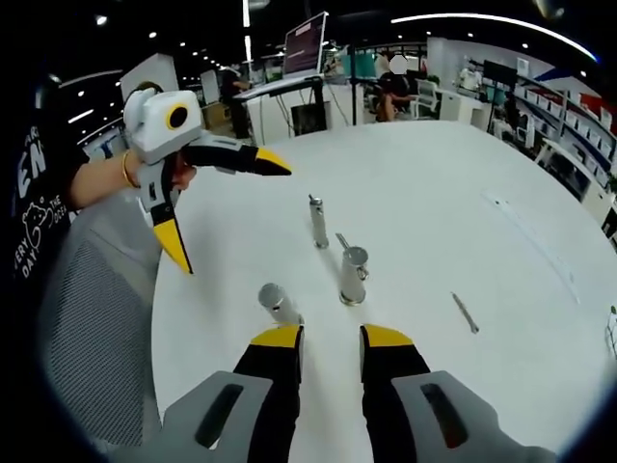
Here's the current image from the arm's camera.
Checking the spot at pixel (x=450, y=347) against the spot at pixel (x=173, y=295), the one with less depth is the spot at pixel (x=450, y=347).
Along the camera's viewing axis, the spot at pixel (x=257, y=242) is 0.261 m out.
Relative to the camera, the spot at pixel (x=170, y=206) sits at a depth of 0.148 m.
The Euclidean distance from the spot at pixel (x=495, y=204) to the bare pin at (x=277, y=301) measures 0.394 m.
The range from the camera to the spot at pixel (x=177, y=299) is 0.203 m.
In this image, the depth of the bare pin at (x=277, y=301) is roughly 0.129 m.
